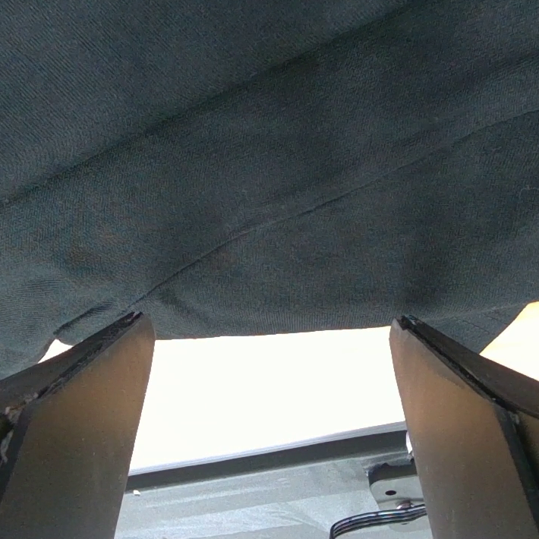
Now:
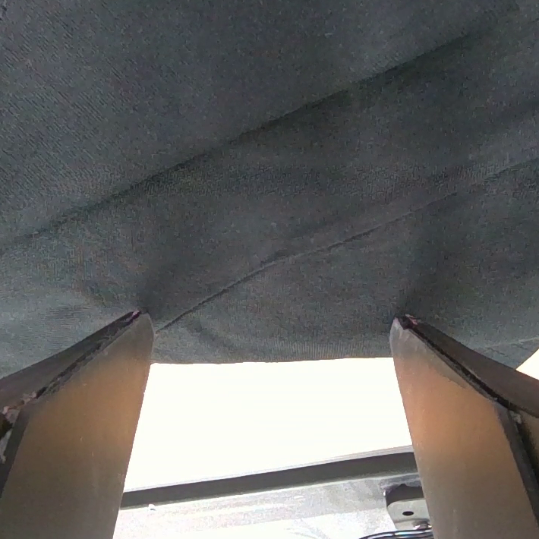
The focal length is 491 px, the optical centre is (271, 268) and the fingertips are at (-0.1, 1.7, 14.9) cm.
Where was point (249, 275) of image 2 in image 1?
[222, 245]
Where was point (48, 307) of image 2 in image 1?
[22, 280]
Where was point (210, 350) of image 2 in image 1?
[187, 323]
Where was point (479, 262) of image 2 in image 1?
[449, 228]
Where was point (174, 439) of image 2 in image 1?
[157, 422]
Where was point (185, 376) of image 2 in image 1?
[165, 354]
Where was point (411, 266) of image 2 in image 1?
[383, 233]
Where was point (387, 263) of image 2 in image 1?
[359, 231]
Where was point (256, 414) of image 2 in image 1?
[238, 393]
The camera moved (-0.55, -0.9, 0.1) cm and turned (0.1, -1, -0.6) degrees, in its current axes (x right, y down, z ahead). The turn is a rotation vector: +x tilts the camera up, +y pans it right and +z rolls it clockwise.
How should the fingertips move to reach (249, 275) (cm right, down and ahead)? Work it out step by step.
In image 1: (222, 245)
Lens distortion: small
Corrected for the turn = (222, 245) rotated by (-0.1, 1, 0.6) degrees = (231, 245)
Disparity in y = 245 - 275 = -30 px
Pixels from centre = 245 - 268 = -23 px
Depth = (focal length · move down - pixels from centre · move ahead) / disparity = (491 · (-0.9) - (-23) · 0.1) / (-30) = (-441.9 - (-2.3)) / (-30) = -439.6 / (-30) = 14.7 cm
Right of the camera = (x - centre x) · depth / focal length = (249 - 271) · 14.7 / 491 = -0.7 cm
Down from the camera = (y - centre y) · depth / focal length = (275 - 268) · 14.7 / 491 = 0.2 cm
From the fingertips = (right, down, depth) - fingertips = (-0.7, 0.2, 14.7) - (-0.1, 1.7, 14.9) = (-0.6, -1.5, -0.2) cm
Is that point where the fingertips would close? maybe
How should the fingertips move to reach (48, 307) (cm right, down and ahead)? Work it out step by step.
In image 1: (22, 280)
Lens distortion: small
Corrected for the turn = (22, 280) rotated by (-0.1, 1, 0.6) degrees = (33, 278)
Disparity in y = 278 - 307 = -29 px
Pixels from centre = 278 - 268 = 10 px
Depth = (focal length · move down - pixels from centre · move ahead) / disparity = (491 · (-0.9) - 10 · 0.1) / (-29) = (-441.9 - 1) / (-29) = -442.9 / (-29) = 15.3 cm
Right of the camera = (x - centre x) · depth / focal length = (48 - 271) · 15.3 / 491 = -6.9 cm
Down from the camera = (y - centre y) · depth / focal length = (307 - 268) · 15.3 / 491 = 1.2 cm
From the fingertips = (right, down, depth) - fingertips = (-6.9, 1.2, 15.3) - (-0.1, 1.7, 14.9) = (-6.8, -0.5, 0.4) cm
Is that point where the fingertips would close? no
